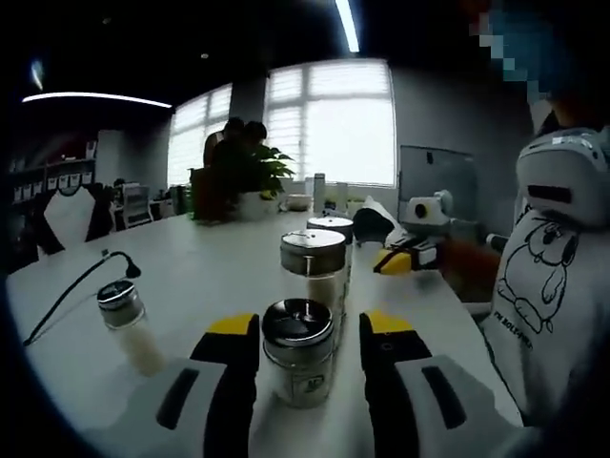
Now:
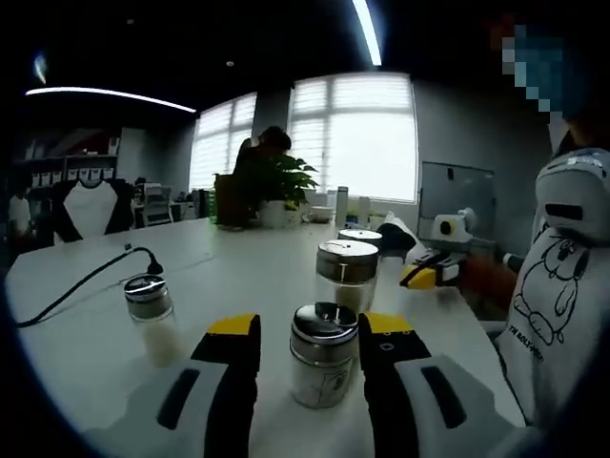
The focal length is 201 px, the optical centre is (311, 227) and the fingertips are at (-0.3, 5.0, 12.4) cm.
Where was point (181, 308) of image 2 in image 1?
[159, 310]
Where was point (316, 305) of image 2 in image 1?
[285, 303]
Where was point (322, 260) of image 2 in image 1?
[287, 252]
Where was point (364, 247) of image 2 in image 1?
[330, 236]
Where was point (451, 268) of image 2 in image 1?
[428, 252]
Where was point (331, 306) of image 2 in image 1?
[300, 302]
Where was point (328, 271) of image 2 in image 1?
[294, 264]
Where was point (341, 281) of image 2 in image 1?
[308, 275]
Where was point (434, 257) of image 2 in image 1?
[409, 241]
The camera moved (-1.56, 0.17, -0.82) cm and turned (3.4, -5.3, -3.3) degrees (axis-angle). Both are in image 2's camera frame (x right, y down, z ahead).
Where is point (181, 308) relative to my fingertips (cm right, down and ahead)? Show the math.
Match in image 1: (159, 310)
Lens distortion: too large to triangulate
Estimated depth ≈ 23.2 cm
Right of the camera ≈ -19.2 cm
Down from the camera ≈ 12.0 cm
From the fingertips = (right, down, depth) - fingertips = (-19.2, 12.0, 23.2) - (-0.3, 5.0, 12.4) = (-18.9, 7.0, 10.8) cm
Between the fingers? no
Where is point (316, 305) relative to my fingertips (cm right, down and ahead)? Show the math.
Match in image 1: (285, 303)
Lens distortion: too large to triangulate
Estimated depth ≈ 13.3 cm
Right of the camera ≈ 0.3 cm
Down from the camera ≈ 5.5 cm
From the fingertips = (right, down, depth) - fingertips = (0.3, 5.5, 13.3) - (-0.3, 5.0, 12.4) = (0.6, 0.5, 0.9) cm
Between the fingers? maybe
